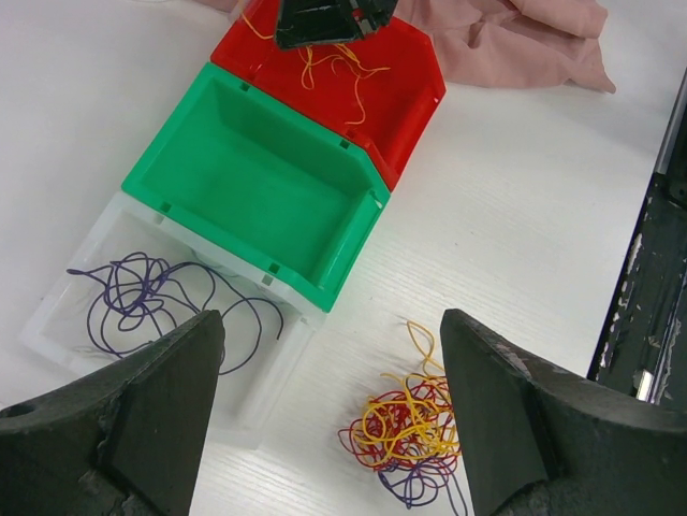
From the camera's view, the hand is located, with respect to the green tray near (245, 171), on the right.
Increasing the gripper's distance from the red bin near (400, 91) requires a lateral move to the left.
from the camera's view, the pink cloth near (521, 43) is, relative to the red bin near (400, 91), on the right.
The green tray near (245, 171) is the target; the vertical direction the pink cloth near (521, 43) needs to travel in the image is down.
